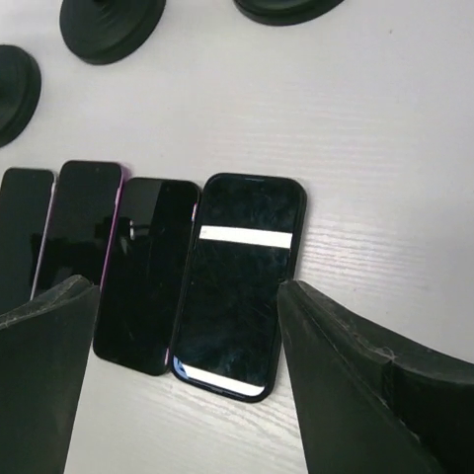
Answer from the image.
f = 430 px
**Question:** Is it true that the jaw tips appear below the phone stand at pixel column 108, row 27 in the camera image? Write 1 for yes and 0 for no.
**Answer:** 1

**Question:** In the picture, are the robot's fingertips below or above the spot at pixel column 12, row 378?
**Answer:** above

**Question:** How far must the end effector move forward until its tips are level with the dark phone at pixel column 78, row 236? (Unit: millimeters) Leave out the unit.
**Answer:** 148

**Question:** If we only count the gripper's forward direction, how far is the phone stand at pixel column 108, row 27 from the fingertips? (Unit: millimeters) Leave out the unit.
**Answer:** 305

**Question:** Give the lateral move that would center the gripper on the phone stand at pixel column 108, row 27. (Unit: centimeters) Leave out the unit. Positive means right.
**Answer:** -7.5

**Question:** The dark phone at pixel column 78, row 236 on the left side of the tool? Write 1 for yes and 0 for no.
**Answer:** 1

